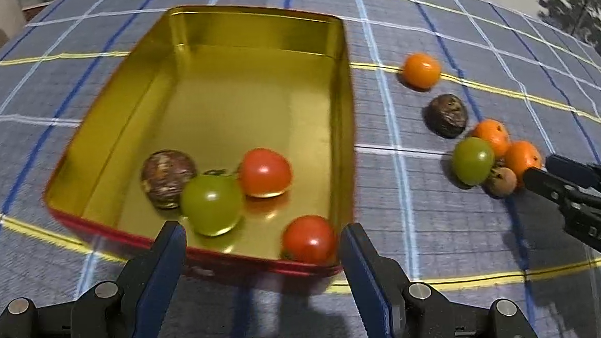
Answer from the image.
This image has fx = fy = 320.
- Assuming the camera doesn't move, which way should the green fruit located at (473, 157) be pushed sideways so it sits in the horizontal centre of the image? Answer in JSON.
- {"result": "left"}
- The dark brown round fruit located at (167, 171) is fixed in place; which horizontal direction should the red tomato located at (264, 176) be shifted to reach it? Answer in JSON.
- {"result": "left"}
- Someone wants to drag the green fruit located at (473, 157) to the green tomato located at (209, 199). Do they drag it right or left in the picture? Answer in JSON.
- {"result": "left"}
